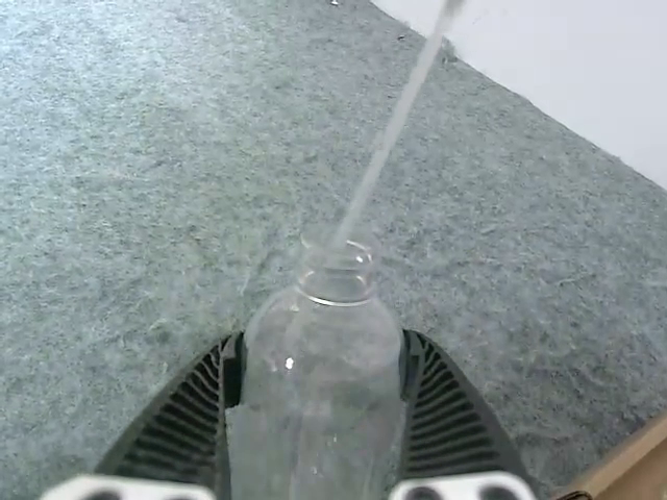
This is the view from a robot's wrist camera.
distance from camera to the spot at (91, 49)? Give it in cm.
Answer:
Close to 35 cm.
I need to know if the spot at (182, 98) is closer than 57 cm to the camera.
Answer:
Yes
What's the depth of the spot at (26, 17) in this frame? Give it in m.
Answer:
Approximately 0.37 m.
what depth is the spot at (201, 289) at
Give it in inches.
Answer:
It's about 10 in away.
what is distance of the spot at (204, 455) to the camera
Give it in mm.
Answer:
Maybe 86 mm.
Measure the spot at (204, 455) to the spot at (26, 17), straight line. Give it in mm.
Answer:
Approximately 420 mm.
